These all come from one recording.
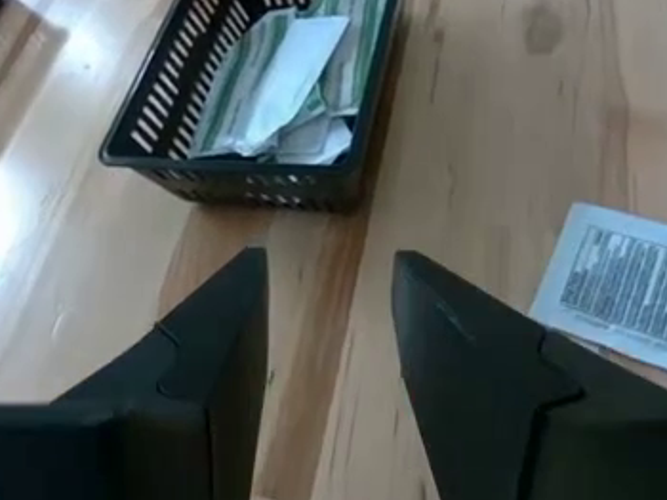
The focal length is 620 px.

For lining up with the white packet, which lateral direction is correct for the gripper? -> Right
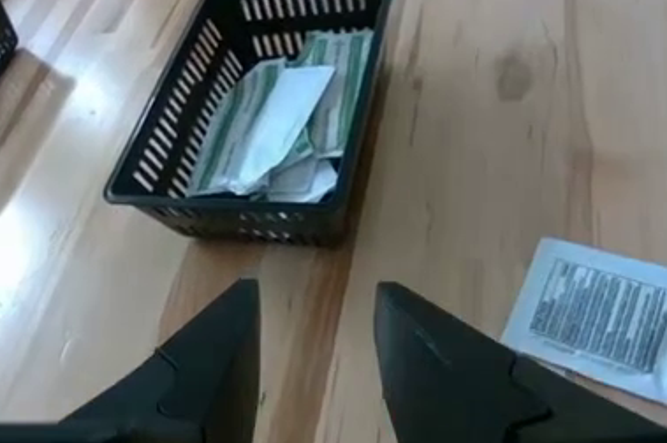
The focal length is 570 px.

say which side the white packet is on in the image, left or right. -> Right
